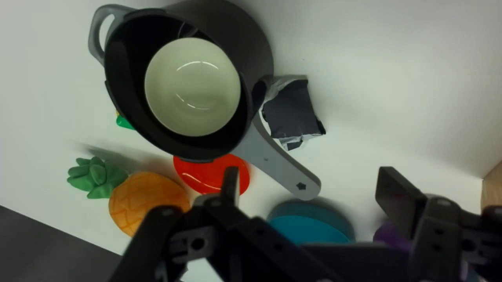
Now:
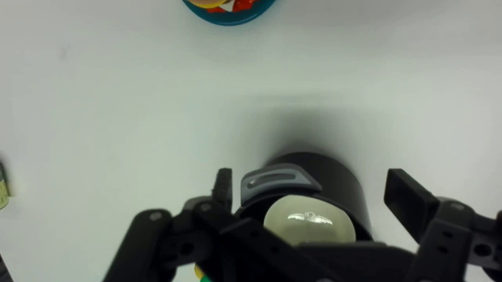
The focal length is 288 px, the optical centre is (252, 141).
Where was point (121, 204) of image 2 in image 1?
[36, 23]
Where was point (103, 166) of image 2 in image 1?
out of view
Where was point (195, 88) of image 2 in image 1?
out of view
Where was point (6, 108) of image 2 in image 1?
out of view
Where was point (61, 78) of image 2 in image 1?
out of view
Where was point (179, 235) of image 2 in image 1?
on the gripper
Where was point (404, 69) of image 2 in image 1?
out of view
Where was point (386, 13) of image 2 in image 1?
out of view
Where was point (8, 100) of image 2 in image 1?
out of view
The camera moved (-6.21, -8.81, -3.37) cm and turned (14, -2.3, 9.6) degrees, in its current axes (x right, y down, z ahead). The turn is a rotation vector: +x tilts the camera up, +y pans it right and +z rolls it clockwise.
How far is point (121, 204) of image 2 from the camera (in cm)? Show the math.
Match in image 1: (36, 23)
Lens distortion: small
Without the rotation = (36, 23) rotated by (-14, 2.3, -9.6) degrees = (54, 134)
Shift in y = 134 - 204 = -70 px
Pixels from centre = 134 - 141 = -7 px
Depth = (focal length · move down - pixels from centre · move ahead) / shift = (288 · (-8.81) - (-7) · (-3.37)) / (-70) = (-2537.28 - 23.59) / (-70) = -2560.87 / (-70) = 36.6 cm
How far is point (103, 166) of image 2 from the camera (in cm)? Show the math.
Match in image 1: out of view, so can't triangulate
Depth by eye ≈ 34.3 cm
